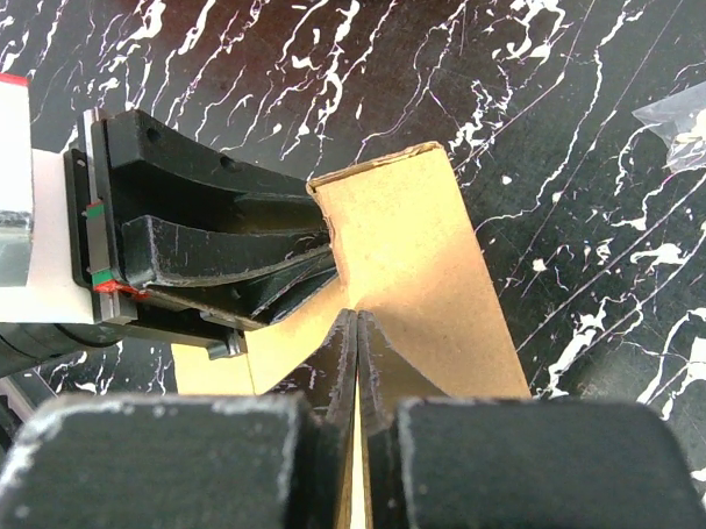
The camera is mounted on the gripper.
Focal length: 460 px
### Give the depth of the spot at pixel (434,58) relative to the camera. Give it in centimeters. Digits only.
26.8

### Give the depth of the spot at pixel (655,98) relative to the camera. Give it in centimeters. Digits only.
21.7

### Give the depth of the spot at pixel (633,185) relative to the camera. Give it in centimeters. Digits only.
21.5

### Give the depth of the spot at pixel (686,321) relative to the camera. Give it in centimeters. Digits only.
19.8

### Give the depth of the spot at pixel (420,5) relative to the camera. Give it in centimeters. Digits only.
27.8

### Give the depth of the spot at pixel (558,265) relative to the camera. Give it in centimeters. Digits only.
22.3

